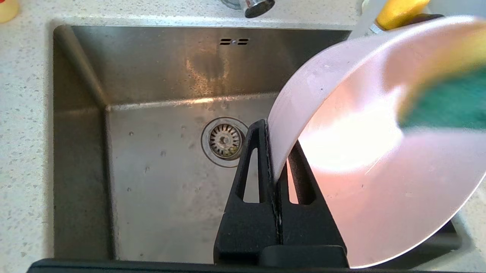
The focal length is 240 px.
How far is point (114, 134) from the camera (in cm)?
48.4
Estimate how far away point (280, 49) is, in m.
0.45
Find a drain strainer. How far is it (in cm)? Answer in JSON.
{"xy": [225, 131], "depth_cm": 55.2}
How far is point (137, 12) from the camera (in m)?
0.33
